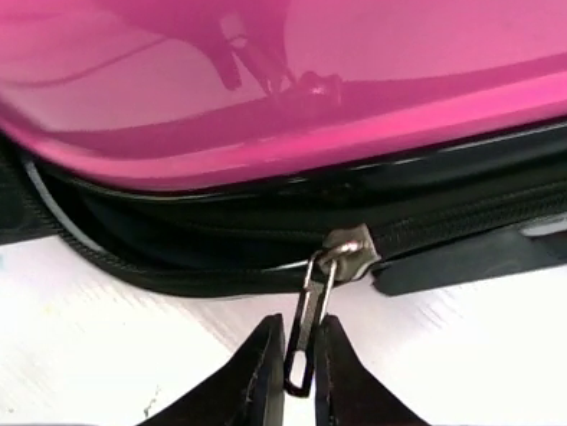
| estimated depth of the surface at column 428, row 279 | 9.3 in |
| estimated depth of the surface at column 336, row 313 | 10.2 in |
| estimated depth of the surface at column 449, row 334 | 9.9 in |
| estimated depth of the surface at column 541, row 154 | 7.8 in |
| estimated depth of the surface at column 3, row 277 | 11.2 in |
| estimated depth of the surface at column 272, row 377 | 4.6 in |
